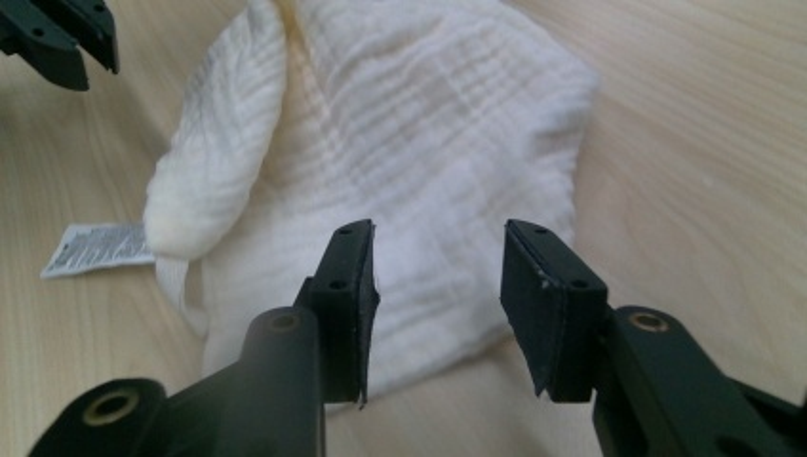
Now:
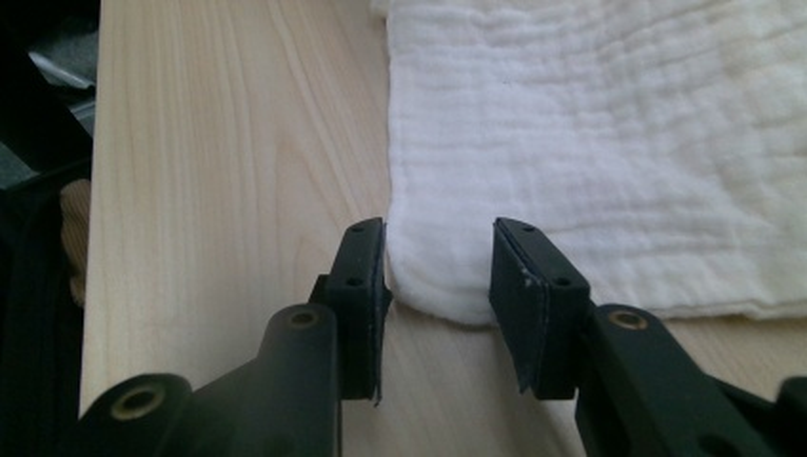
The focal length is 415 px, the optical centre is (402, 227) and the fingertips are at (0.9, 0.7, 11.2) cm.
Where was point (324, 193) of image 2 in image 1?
[148, 320]
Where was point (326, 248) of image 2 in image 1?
[152, 367]
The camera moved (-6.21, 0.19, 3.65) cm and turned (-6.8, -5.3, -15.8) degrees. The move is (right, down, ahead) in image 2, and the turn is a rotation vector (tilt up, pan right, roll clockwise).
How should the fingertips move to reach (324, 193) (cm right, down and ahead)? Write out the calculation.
Same point in image 1: (148, 320)
Lens distortion: small
Corrected for the turn = (148, 320) rotated by (6.8, 5.3, 15.8) degrees = (192, 204)
Parallax in x = 192 - 324 = -132 px
Pixels from centre = 192 - 402 = -210 px
Depth = (focal length · move right - pixels from centre · move ahead) / parallax = (415 · (-6.21) - (-210) · 3.65) / (-132) = (-2577.15 - (-766.5)) / (-132) = -1810.65 / (-132) = 13.7 cm
Right of the camera = (x - centre x) · depth / focal length = (324 - 402) · 13.7 / 415 = -2.6 cm
Down from the camera = (y - centre y) · depth / focal length = (193 - 227) · 13.7 / 415 = -1.1 cm
Offset = (right, down, depth) - fingertips = (-2.6, -1.1, 13.7) - (0.9, 0.7, 11.2) = (-3.5, -1.8, 2.5) cm
Would the fingertips close on that exact spot? no
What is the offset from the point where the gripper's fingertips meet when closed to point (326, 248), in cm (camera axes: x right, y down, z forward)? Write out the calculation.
Same point in image 1: (152, 367)
Lens distortion: small
Corrected for the turn = (152, 367) rotated by (6.8, 5.3, 15.8) degrees = (186, 247)
Parallax in x = 186 - 326 = -140 px
Pixels from centre = 186 - 402 = -216 px
Depth = (focal length · move right - pixels from centre · move ahead) / parallax = (415 · (-6.21) - (-216) · 3.65) / (-140) = (-2577.15 - (-788.4)) / (-140) = -1788.75 / (-140) = 12.8 cm
Right of the camera = (x - centre x) · depth / focal length = (326 - 402) · 12.8 / 415 = -2.3 cm
Down from the camera = (y - centre y) · depth / focal length = (248 - 227) · 12.8 / 415 = 0.6 cm
Offset = (right, down, depth) - fingertips = (-2.3, 0.6, 12.8) - (0.9, 0.7, 11.2) = (-3.2, -0.1, 1.6) cm
Would the fingertips close on that exact spot? no
